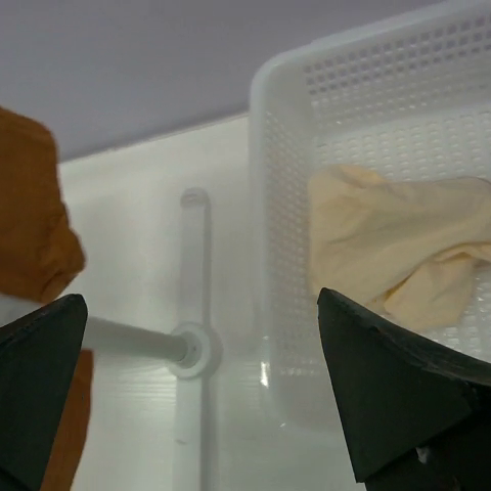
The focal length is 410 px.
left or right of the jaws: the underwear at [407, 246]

right

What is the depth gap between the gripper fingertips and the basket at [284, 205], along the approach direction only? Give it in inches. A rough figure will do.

7 inches

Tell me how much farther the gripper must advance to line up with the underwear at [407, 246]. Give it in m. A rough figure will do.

0.14 meters

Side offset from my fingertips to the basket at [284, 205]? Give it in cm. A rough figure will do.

right 7 centimeters

